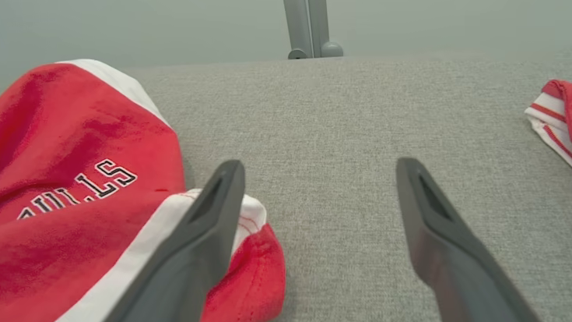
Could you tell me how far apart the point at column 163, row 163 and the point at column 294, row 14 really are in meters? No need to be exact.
0.46 m.
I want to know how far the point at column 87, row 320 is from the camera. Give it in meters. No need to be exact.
0.15 m.
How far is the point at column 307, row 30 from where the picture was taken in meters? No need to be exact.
0.61 m.
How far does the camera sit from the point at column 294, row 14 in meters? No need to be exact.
0.60 m.
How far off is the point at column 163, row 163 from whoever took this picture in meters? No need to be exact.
0.21 m.
